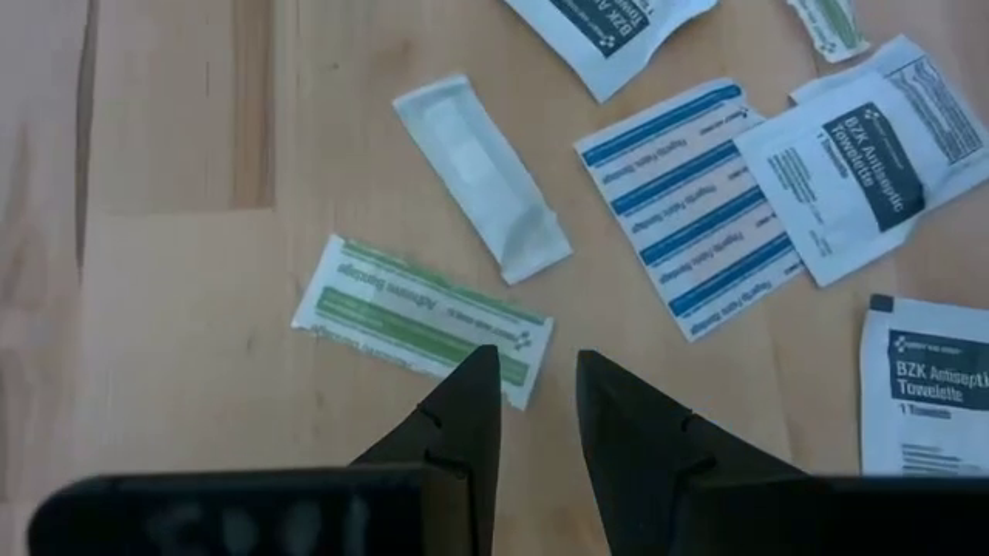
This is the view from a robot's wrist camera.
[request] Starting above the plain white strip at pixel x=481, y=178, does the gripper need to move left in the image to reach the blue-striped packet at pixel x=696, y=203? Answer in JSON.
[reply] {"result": "no"}
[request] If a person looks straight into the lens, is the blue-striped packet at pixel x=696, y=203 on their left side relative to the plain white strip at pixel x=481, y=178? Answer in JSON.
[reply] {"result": "yes"}
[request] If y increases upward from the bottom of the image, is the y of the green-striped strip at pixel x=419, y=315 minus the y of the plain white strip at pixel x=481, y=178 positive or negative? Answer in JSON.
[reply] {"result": "negative"}
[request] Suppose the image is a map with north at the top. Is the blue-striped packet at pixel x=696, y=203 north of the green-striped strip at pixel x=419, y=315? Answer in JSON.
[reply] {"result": "yes"}
